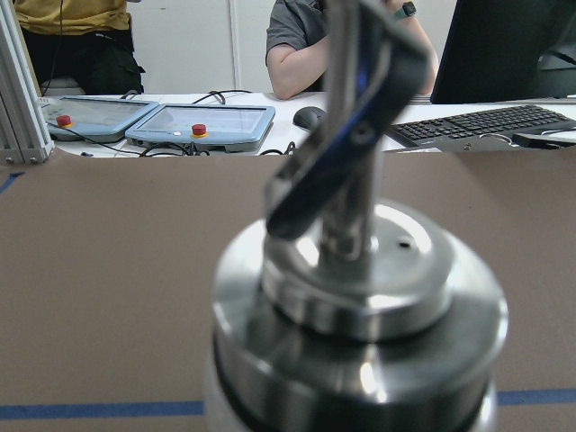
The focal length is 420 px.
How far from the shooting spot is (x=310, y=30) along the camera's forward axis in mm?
1254

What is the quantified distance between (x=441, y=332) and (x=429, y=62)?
0.089 meters

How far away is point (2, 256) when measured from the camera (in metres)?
0.407

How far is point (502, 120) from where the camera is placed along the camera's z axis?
972mm

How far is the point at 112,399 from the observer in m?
0.276

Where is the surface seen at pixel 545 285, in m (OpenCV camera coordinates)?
(0.228, 0.063, 0.369)

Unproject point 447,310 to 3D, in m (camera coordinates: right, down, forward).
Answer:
(0.057, 0.034, 0.149)

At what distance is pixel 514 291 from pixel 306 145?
0.313m

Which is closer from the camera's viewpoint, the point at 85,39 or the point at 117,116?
the point at 117,116

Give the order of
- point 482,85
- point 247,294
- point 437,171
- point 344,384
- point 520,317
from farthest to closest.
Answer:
point 482,85, point 437,171, point 520,317, point 247,294, point 344,384

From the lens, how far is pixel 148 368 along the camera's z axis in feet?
0.975

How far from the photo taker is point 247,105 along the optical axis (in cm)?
102.8

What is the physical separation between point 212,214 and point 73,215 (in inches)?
6.24

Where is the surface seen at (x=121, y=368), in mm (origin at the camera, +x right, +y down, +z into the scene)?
(-120, 110, 297)

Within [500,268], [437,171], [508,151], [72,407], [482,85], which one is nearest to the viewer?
[72,407]

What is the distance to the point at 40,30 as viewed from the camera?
1385 mm

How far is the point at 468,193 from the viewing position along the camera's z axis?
1.679ft

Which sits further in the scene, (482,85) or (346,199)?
(482,85)

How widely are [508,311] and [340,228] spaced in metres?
0.270

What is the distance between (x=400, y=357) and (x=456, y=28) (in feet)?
2.052

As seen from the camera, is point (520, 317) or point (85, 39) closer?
point (520, 317)

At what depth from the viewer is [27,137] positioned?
55.5 cm

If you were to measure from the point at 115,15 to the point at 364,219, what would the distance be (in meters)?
1.694
